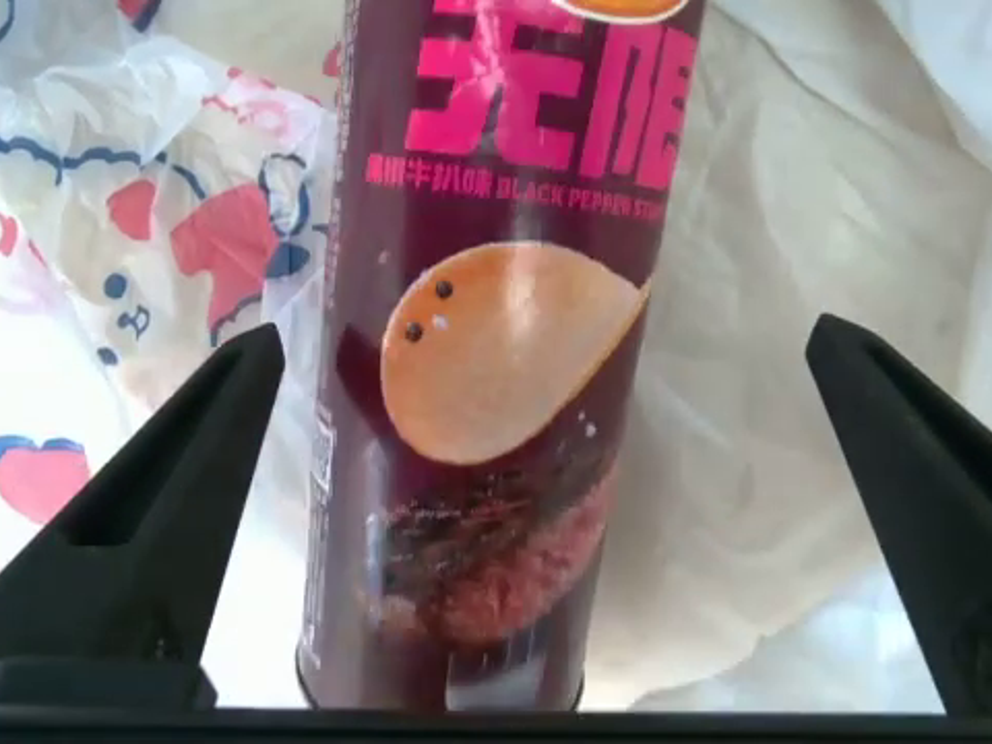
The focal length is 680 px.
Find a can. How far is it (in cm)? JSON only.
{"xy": [513, 96], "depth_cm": 9.8}
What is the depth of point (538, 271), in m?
0.105
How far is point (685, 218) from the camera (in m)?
0.153
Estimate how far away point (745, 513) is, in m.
0.160
